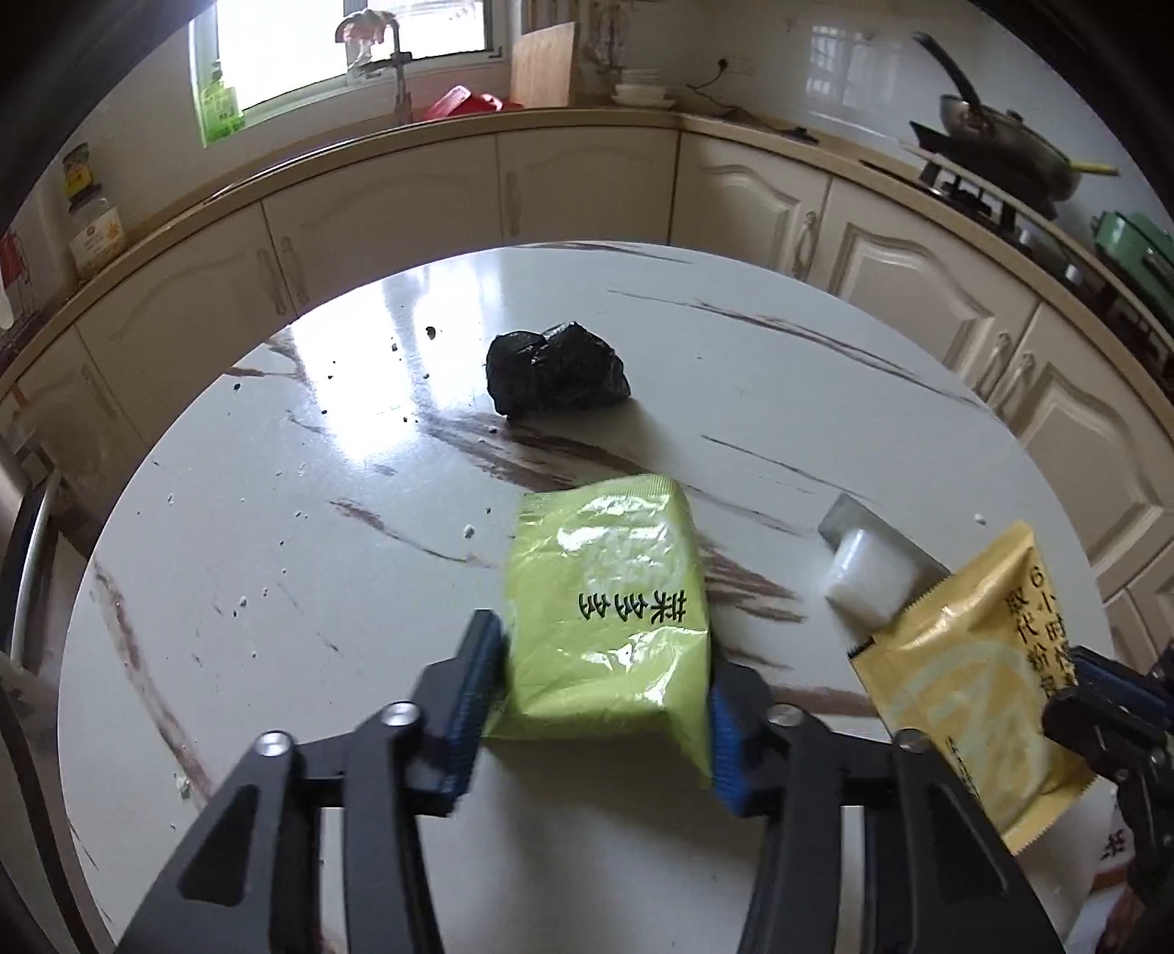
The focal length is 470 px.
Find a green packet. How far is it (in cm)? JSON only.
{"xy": [610, 588], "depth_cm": 11.6}
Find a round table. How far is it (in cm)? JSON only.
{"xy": [294, 456], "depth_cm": 19.0}
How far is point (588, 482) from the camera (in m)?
0.182
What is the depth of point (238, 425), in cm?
20.5
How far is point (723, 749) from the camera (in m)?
0.082
